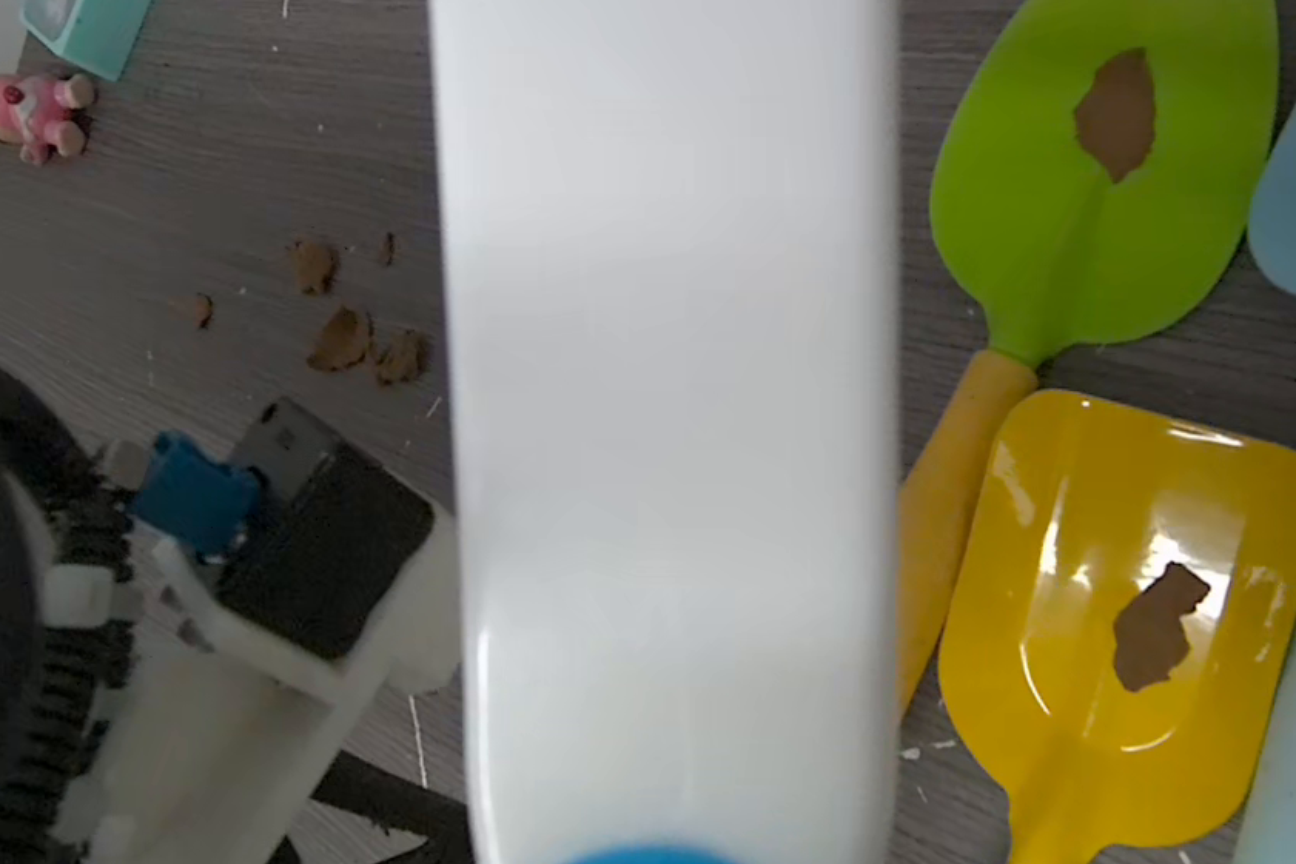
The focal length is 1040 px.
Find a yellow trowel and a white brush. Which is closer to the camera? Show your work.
Yellow trowel: pixel (1130, 607), depth ≈ 22.8 cm
White brush: pixel (663, 145), depth ≈ 7.0 cm
Compare the depths: 7.0 < 22.8
Answer: white brush
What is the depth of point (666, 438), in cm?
7.3
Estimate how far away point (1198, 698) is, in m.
0.218
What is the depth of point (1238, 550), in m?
0.213
